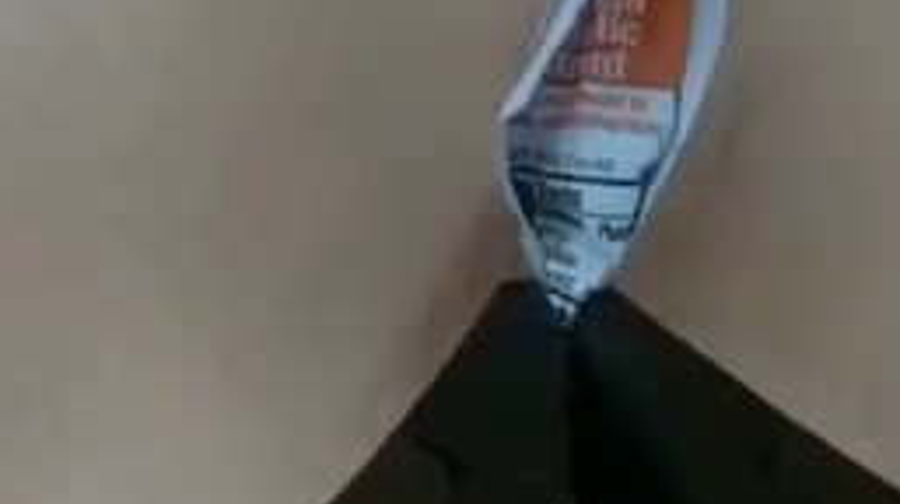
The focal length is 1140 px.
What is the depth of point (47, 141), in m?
0.097
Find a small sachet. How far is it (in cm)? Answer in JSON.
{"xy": [621, 29], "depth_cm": 9.8}
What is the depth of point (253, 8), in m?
0.096
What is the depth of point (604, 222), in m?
0.100
